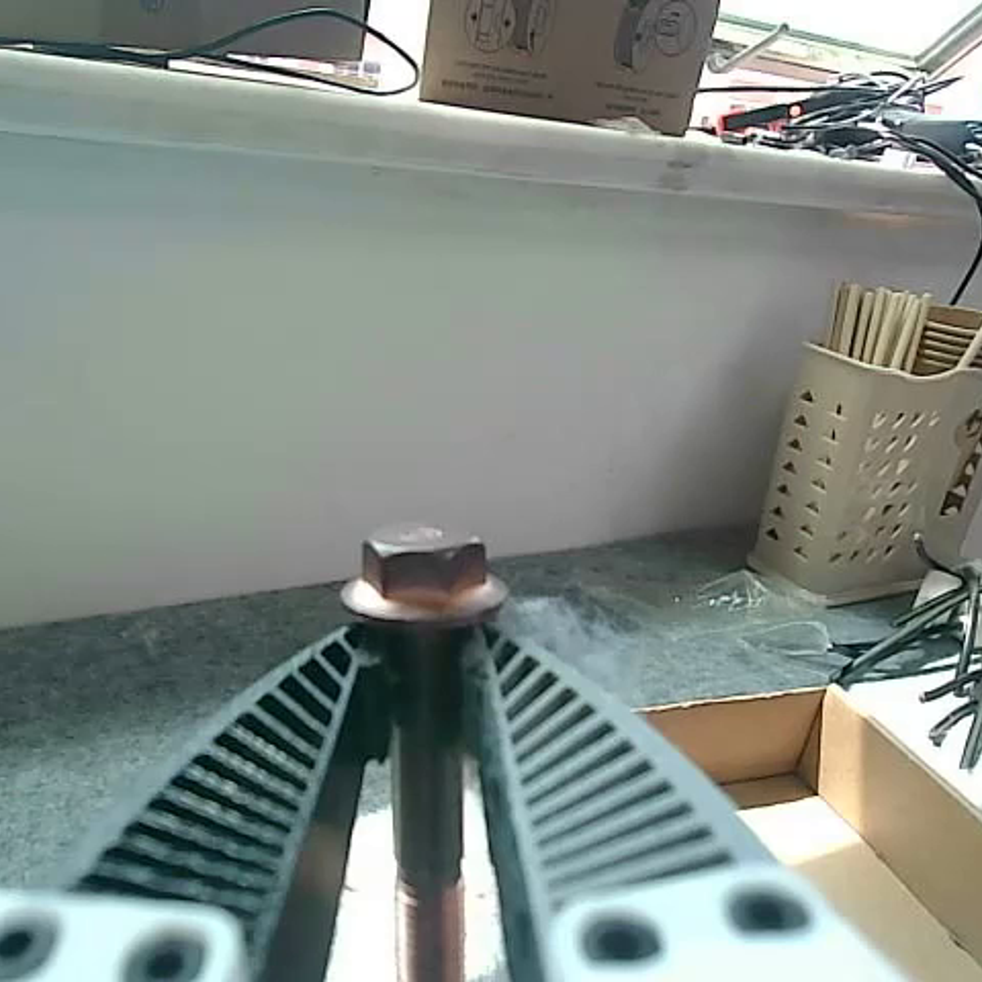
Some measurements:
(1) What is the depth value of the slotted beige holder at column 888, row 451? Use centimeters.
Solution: 56.5 centimeters
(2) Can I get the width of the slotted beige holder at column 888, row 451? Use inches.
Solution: 5.6 inches
